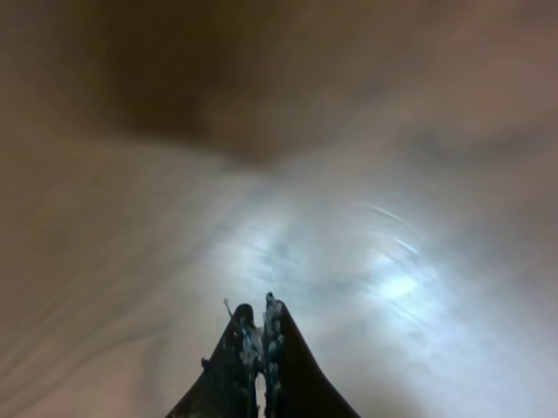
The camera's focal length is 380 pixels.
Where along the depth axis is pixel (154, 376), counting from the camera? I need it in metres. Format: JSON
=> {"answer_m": 0.169}
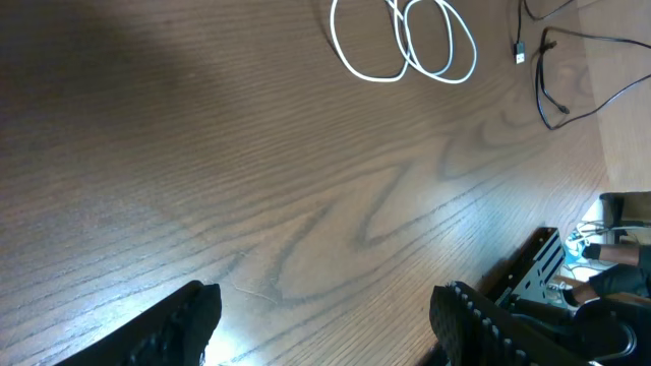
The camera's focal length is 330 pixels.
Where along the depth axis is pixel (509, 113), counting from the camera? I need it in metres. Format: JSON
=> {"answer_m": 0.488}
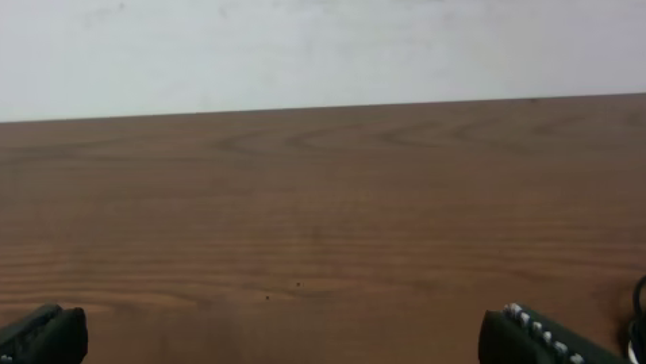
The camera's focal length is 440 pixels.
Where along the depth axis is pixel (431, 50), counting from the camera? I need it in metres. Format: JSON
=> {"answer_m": 0.597}
